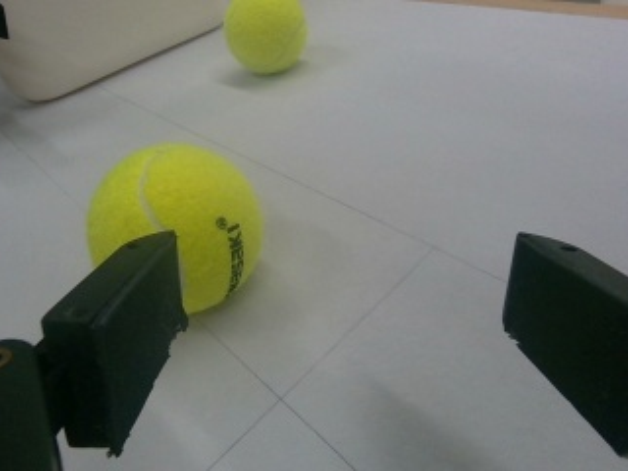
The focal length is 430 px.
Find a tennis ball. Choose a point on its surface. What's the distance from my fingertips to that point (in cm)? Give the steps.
Where the fingertips would meet: pixel (337, 260), depth: about 11.2 cm
Tennis ball: pixel (175, 189), depth: about 14.4 cm
Forward = object depth - fingertip depth = 14.4 - 11.2 = 3.2 cm
Right of the fingertips: about -5.2 cm
Down from the fingertips: about -2.2 cm
Straight-line distance = sqrt(forward^2 + right^2 + down^2) = sqrt(3.2^2 + (-5.2)^2 + (-2.2)^2) = 6.5 cm
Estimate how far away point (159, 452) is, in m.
0.139
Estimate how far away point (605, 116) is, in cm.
24.2
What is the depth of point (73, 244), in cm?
22.8
